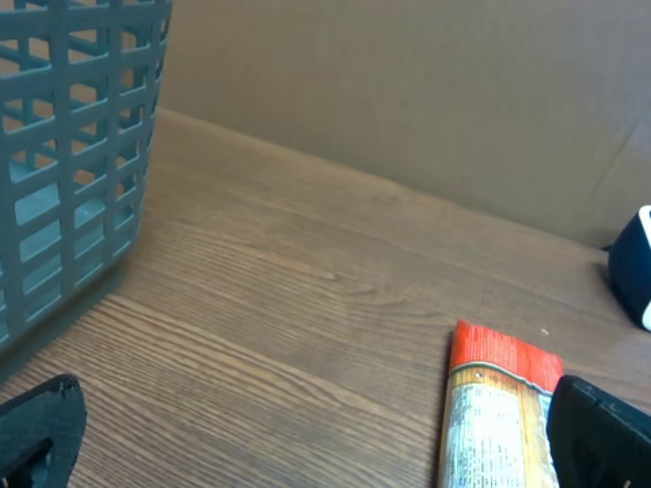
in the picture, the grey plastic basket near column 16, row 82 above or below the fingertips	above
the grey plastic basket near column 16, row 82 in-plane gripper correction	11.3 cm left, 5.5 cm up
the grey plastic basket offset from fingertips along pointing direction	11.0 cm
